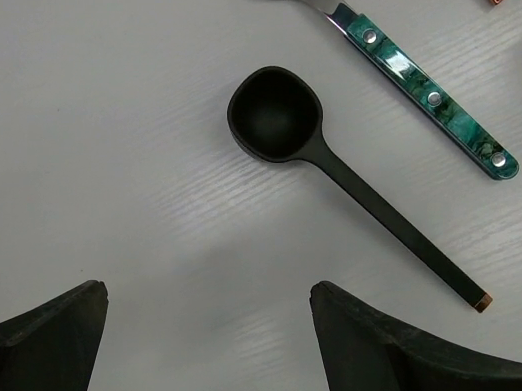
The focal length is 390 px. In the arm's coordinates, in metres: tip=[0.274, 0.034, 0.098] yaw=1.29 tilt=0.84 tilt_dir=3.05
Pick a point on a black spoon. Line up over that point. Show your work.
Black spoon: pixel (275, 112)
Going straight down, the gripper lands at: (243, 257)
Offset right in the picture ≈ 0.020 m
Offset up in the picture ≈ 0.081 m
Picture right, in the arm's axes = (cos(yaw), sin(yaw)) = (cos(1.29), sin(1.29)) = (0.277, 0.961)
Picture up, in the arm's axes = (-sin(yaw), cos(yaw)) = (-0.961, 0.277)
Move = offset right × picture right + offset up × picture up = 0.020 × (0.277, 0.961) + 0.081 × (-0.961, 0.277) = (-0.072, 0.042) m
Target = tip + move = (0.274, 0.034) + (-0.072, 0.042) = (0.202, 0.076) m
Distance to move = √((-0.072)² + 0.042²) = 0.083 m
Lined up to begin with (within 0.02 m)? 0.083 ≥ 0.02, so no
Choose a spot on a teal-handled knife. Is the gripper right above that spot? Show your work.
Teal-handled knife: pixel (495, 160)
Going straight down, the gripper lands at: (243, 257)
Offset right in the picture ≈ 0.134 m
Offset up in the picture ≈ 0.052 m
Picture right, in the arm's axes = (cos(yaw), sin(yaw)) = (cos(1.29), sin(1.29)) = (0.277, 0.961)
Picture up, in the arm's axes = (-sin(yaw), cos(yaw)) = (-0.961, 0.277)
Move = offset right × picture right + offset up × picture up = 0.134 × (0.277, 0.961) + 0.052 × (-0.961, 0.277) = (-0.013, 0.143) m
Target = tip + move = (0.274, 0.034) + (-0.013, 0.143) = (0.261, 0.177) m
Distance to move = √((-0.013)² + 0.143²) = 0.144 m
Lined up (within 0.02 m)? 0.144 ≥ 0.02, so no
